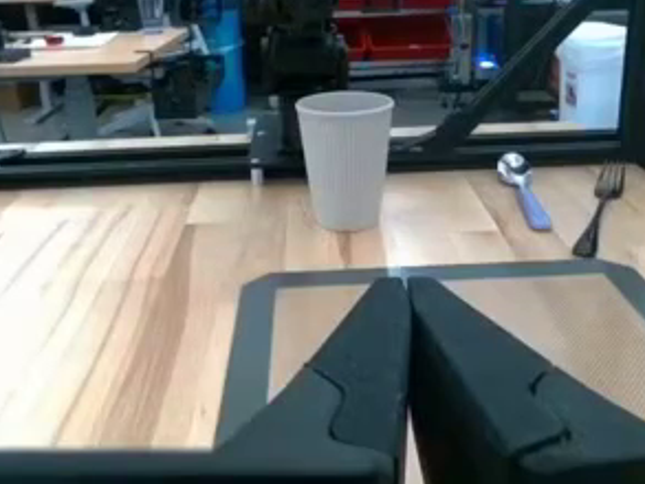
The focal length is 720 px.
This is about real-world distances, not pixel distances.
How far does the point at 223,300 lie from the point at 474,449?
0.460 m

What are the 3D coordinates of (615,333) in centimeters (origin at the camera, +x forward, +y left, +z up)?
(45.9, -19.0, -5.9)

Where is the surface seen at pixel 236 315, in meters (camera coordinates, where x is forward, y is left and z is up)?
(0.500, 0.059, -0.050)

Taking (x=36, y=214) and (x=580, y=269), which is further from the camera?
(x=36, y=214)

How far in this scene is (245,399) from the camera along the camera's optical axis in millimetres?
412

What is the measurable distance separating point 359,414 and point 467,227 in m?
0.578

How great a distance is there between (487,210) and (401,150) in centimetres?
14.9

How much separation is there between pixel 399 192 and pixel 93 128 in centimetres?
210.0

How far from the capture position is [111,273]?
56.6 centimetres

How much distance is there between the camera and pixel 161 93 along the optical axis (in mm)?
2379

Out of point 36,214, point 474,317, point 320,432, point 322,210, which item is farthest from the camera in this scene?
point 36,214

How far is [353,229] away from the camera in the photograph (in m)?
0.630

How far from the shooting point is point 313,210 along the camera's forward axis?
675 millimetres

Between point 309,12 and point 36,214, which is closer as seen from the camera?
point 309,12

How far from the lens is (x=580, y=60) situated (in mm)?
3609

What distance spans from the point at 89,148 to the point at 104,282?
0.346 meters

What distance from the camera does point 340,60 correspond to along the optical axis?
2.350 ft

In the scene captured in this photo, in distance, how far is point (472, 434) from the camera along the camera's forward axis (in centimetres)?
7.0

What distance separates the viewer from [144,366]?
1.468 feet

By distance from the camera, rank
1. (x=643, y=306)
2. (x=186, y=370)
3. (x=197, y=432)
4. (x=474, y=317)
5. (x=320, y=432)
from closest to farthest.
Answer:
(x=320, y=432) < (x=474, y=317) < (x=197, y=432) < (x=186, y=370) < (x=643, y=306)

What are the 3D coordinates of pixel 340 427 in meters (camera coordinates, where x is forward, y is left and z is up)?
(0.064, -0.002, -0.016)

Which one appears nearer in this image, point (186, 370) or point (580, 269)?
point (186, 370)

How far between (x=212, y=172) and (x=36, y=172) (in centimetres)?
18.8
